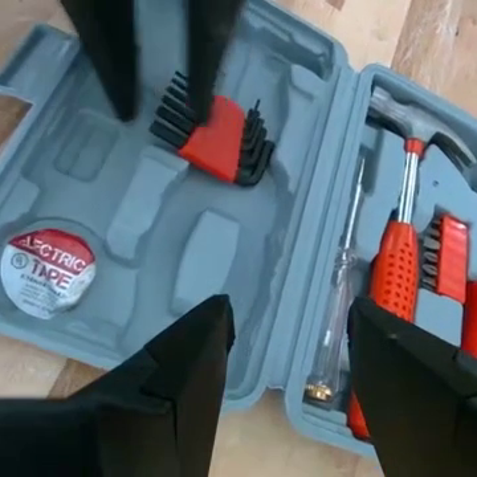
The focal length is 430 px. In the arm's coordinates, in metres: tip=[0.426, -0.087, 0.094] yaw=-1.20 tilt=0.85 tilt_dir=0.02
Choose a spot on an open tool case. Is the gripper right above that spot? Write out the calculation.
Open tool case: pixel (158, 212)
Going straight down, the gripper lands at: (201, 367)
Offset right in the picture: about -0.027 m
Offset up in the picture: about 0.063 m
Picture right, in the arm's axes = (cos(yaw), sin(yaw)) = (cos(-1.20), sin(-1.20)) = (0.362, -0.932)
Picture up, in the arm's axes = (-sin(yaw), cos(yaw)) = (0.932, 0.362)
Move = offset right * picture right + offset up * picture up = -0.027 * (0.362, -0.932) + 0.063 * (0.932, 0.362) = (0.049, 0.048) m
Goal = tip + move = (0.426, -0.087) + (0.049, 0.048) = (0.475, -0.039) m
Distance to move = sqrt(0.049^2 + 0.048^2) = 0.069 m
Lined up (within 0.02 m)? 0.069 >= 0.02, so no
